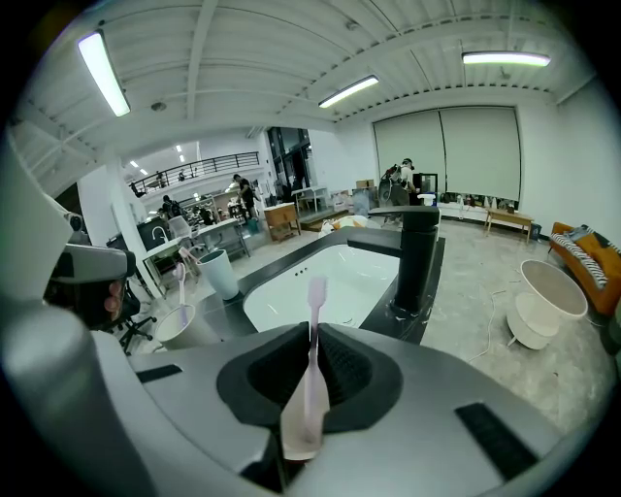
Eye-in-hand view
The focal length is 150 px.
Say the depth of the spot at pixel (376, 128).
a) 217 centimetres
b) 105 centimetres
c) 312 centimetres
d) 151 centimetres

c) 312 centimetres

Find the depth of the spot at pixel (331, 188).
a) 499 centimetres
b) 116 centimetres
c) 241 centimetres

a) 499 centimetres

Between the spot at pixel (265, 289) and the spot at pixel (306, 117), how much farther out is the latter?
a) 931 centimetres
b) 495 centimetres
c) 263 centimetres

c) 263 centimetres

Depth check: is the spot at pixel (242, 167) in front of the spot at pixel (184, 318) from the camera's point of view?
a) Yes
b) No

b) No

How far into the scene is the spot at pixel (364, 241), counting from the camera?
a) 170 centimetres
b) 25 centimetres
c) 90 centimetres
d) 48 centimetres

b) 25 centimetres

What's the distance between the spot at pixel (376, 128) and the spot at pixel (184, 318)?
a) 495 centimetres
b) 1184 centimetres
c) 765 centimetres

a) 495 centimetres

What's the spatial distance between the spot at pixel (242, 167) and the spot at pixel (364, 241)?
a) 423 centimetres
b) 994 centimetres
c) 276 centimetres
d) 649 centimetres

d) 649 centimetres

Any idea how far the spot at pixel (265, 289) is from the spot at pixel (331, 188)?
a) 252 centimetres
b) 1074 centimetres
c) 521 centimetres
d) 122 centimetres

c) 521 centimetres

